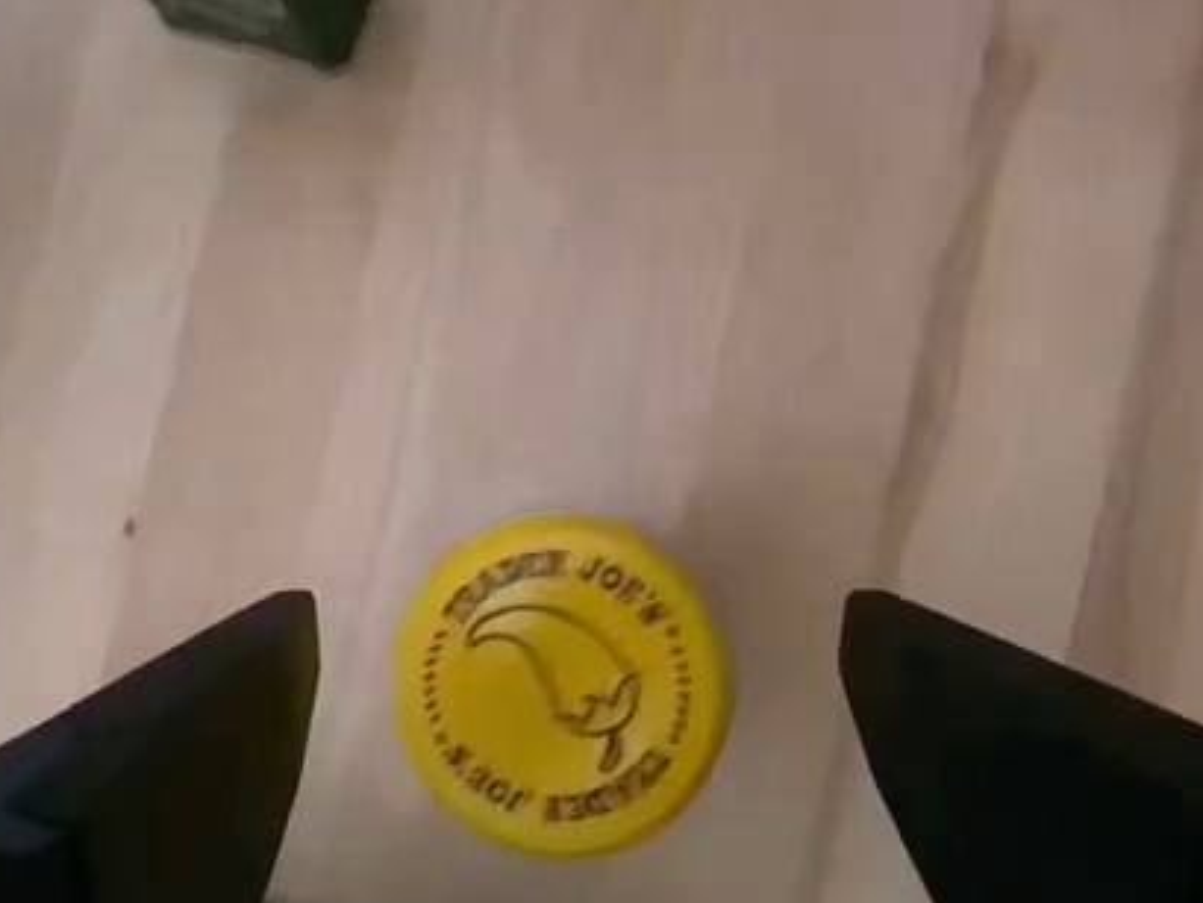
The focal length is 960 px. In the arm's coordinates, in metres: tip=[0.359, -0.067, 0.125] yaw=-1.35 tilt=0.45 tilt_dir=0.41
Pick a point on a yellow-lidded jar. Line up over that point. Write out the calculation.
Yellow-lidded jar: pixel (563, 675)
Going straight down, the gripper lands at: (572, 632)
Offset right in the image ≈ -0.001 m
Offset up in the image ≈ -0.006 m
Image right, in the arm's axes = (cos(yaw), sin(yaw)) = (cos(-1.35), sin(-1.35)) = (0.219, -0.976)
Image up, in the arm's axes = (-sin(yaw), cos(yaw)) = (0.976, 0.219)
Move = offset right · image right + offset up · image up = -0.001 · (0.219, -0.976) + (-0.006) · (0.976, 0.219) = (-0.006, 0.000) m
New position = tip + move = (0.359, -0.067) + (-0.006, 0.000) = (0.353, -0.067) m
Length of the move = √((-0.006)² + 0.000²) = 0.006 m
Lined up already (within 0.02 m)? 0.006 < 0.02, so yes
